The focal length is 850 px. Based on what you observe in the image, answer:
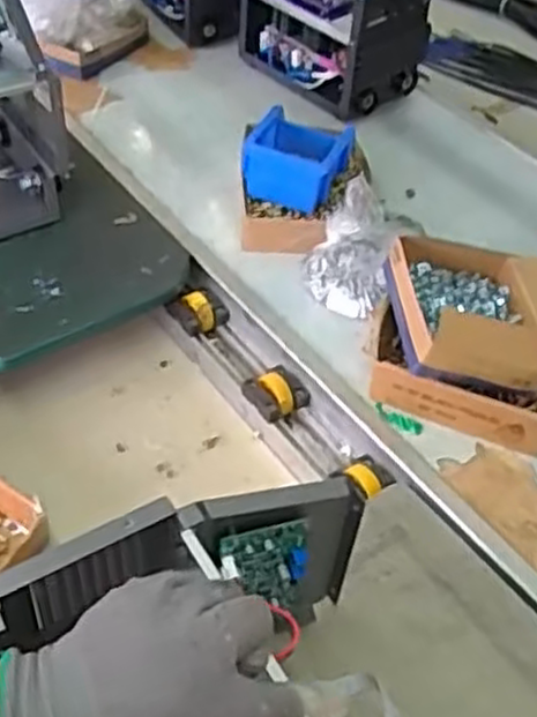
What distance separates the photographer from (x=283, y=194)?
1025 millimetres

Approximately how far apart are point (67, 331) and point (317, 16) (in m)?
0.61

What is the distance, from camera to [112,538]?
528mm

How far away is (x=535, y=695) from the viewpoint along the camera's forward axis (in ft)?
2.26

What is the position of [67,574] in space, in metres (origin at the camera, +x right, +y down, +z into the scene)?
(-0.121, 0.129, 0.512)

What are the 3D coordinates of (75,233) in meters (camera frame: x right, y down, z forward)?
(-0.234, -0.151, 1.022)

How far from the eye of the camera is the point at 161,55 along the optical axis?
4.462ft

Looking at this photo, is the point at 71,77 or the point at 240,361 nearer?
the point at 240,361

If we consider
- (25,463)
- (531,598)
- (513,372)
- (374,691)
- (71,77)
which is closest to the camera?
(374,691)

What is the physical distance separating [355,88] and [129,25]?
1.260 ft

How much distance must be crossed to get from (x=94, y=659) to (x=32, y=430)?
60.6 centimetres

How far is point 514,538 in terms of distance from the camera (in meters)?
0.79

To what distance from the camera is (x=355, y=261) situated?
38.85 inches

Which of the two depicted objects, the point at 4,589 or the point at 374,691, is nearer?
the point at 4,589

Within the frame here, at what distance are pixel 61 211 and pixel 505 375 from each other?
556mm

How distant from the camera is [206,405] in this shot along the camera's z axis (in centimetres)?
95.7

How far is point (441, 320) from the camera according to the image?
83.0cm

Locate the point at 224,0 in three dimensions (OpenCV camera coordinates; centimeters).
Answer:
(-6.9, -56.1, 132.1)

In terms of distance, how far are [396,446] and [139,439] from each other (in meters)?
0.28

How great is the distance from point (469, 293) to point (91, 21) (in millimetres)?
752

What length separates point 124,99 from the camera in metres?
1.28

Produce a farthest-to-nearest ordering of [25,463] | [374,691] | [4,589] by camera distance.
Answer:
[25,463]
[374,691]
[4,589]

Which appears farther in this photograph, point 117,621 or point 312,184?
point 312,184
